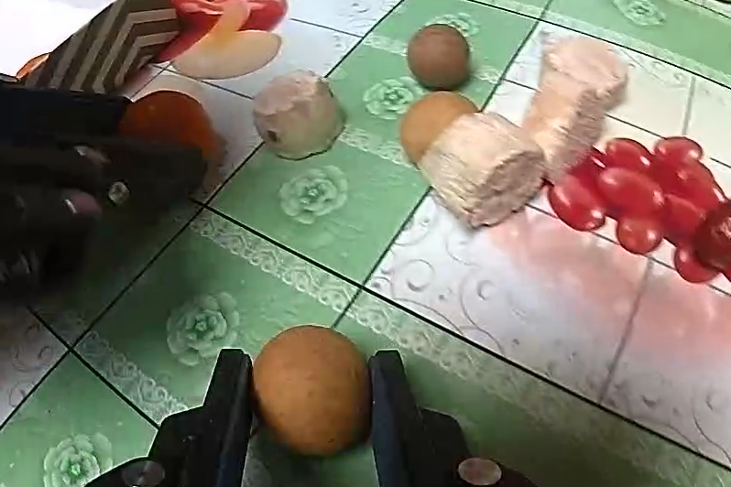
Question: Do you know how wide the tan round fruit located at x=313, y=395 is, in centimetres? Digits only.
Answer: 2.3

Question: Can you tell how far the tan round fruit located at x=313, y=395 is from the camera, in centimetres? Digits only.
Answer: 10.5

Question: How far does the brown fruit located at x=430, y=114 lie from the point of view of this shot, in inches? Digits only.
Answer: 6.0

